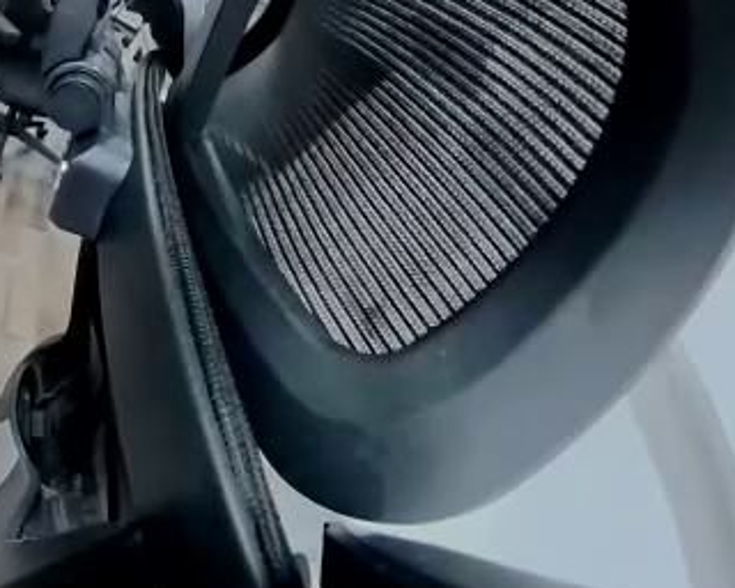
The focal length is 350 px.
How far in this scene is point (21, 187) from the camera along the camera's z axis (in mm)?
1037

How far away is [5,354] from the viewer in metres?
0.66

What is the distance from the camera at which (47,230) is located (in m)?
1.05

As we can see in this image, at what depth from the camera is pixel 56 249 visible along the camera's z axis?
3.450 ft
